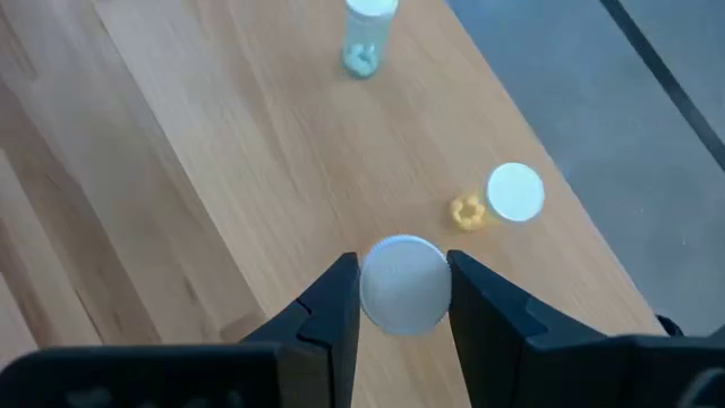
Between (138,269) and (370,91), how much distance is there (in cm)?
26.8

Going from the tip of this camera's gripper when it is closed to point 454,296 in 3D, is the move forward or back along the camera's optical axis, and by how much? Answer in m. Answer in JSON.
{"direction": "back", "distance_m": 0.018}

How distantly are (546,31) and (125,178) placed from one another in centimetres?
153.3

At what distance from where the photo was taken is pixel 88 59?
357 millimetres

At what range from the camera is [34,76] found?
348mm

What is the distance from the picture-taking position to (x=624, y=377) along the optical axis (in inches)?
1.52

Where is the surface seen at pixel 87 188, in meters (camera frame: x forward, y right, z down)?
(0.338, -0.262, -0.016)

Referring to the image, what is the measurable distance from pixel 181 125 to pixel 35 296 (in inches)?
9.74

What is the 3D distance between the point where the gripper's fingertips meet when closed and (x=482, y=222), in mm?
124

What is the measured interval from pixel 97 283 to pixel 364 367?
27.2 cm

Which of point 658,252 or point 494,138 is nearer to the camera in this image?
point 494,138

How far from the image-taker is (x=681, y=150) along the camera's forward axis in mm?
1381

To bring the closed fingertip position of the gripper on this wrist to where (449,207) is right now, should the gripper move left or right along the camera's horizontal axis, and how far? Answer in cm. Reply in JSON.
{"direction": "right", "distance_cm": 3.8}

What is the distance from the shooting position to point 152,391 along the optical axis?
1.41 inches

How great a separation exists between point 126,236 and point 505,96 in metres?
0.343

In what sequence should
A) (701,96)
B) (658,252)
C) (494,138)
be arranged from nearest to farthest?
1. (494,138)
2. (658,252)
3. (701,96)

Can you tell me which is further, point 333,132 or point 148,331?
point 148,331

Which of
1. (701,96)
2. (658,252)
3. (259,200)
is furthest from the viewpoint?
(701,96)

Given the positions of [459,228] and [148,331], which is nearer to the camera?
[459,228]

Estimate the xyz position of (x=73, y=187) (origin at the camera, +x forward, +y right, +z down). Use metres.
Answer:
(0.336, -0.275, -0.017)

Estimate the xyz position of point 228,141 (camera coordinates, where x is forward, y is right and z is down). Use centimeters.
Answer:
(21.4, -8.2, -3.8)

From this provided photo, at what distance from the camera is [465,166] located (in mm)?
229

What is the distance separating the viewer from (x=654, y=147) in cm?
136.7

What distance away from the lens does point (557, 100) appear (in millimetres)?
1348

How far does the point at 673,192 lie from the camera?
4.413ft

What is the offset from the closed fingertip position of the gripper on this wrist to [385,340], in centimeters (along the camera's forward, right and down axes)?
(9.6, -0.1, 5.7)

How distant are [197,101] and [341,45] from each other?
0.309ft
